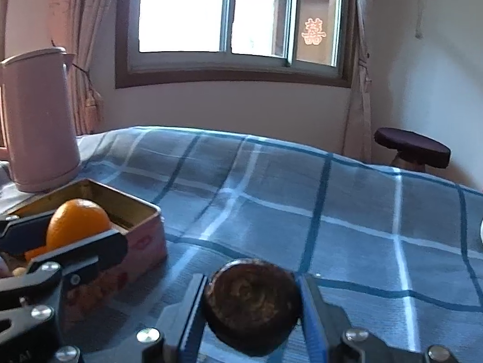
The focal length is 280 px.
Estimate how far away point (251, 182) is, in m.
0.380
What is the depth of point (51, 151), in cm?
36.8
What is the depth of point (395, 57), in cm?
199.0
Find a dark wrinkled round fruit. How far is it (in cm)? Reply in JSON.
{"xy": [253, 305], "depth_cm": 10.1}
